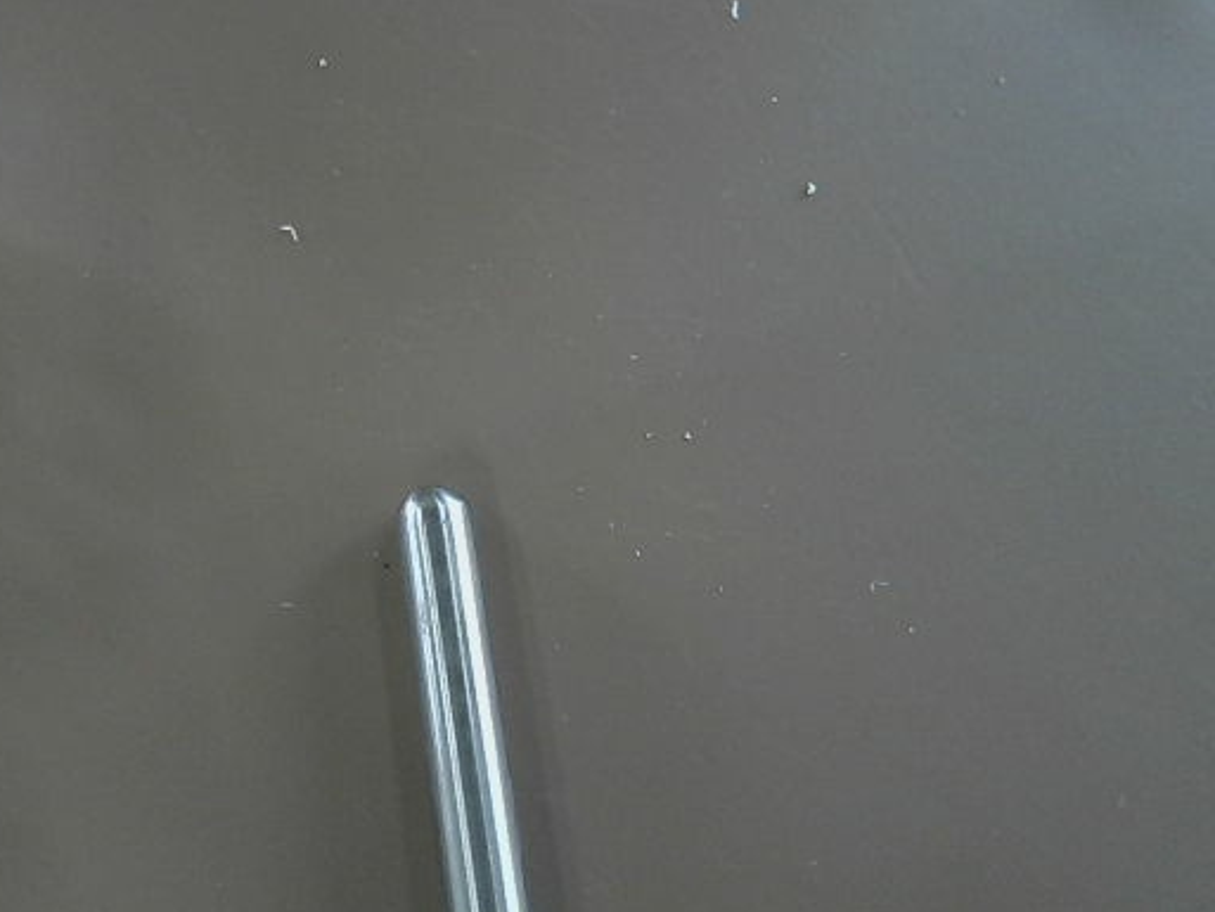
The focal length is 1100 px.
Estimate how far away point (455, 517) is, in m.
0.34
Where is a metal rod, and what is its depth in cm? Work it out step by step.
Pixel: (470, 775)
Endpoints: (427, 720), (498, 711)
Size in the image = sqrt((498 - 427)**2 + (720 - 711)**2) = 72 px
Real size ~ 2.1 cm
Depth = focal length * real size / size in the image = 1100 * 2.1 / 72 = 32.1 cm
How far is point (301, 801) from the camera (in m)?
0.33
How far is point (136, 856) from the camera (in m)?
0.33
